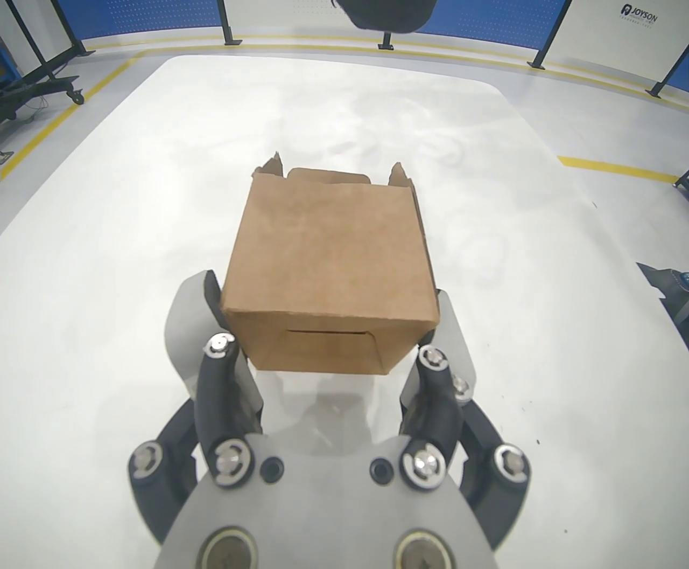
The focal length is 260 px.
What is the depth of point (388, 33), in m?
2.172
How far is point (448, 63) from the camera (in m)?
2.155
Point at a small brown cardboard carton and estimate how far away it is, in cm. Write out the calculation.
Location: (329, 254)
Edges: (230, 261), (431, 270)
Size in pixels = √((431 − 230)² + (270 − 261)²) = 201 px
Real size ≈ 7.5 cm
Depth = focal length × real size ÷ size in pixels = 260 × 7.5 ÷ 201 = 9.7 cm
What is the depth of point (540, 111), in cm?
174.4
